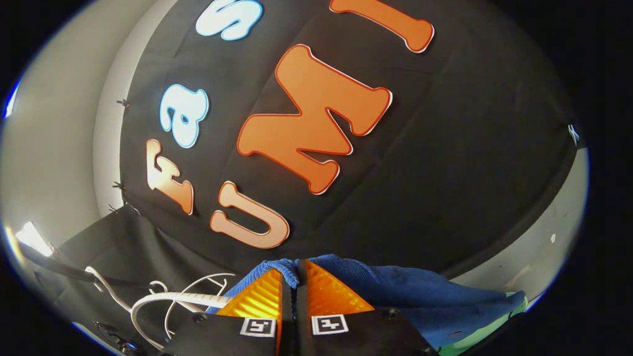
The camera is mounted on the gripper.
1. How far off is the spot at (237, 73) from whoever took this picture in mm? Number only.
495
2. How far off is the spot at (220, 111) from whoever took this picture in mm? Number only.
546
3. How far off is the spot at (429, 127) from whoever took this picture in mm? Number only.
492
4. How far off is the spot at (430, 197) from whoever took this picture in mm? Number only.
578
5. How far off is the spot at (218, 183) from whoever took this picture in mm? Number only.
631
6. How far off is the spot at (167, 179) from whoever took this picture in mm? Number only.
648
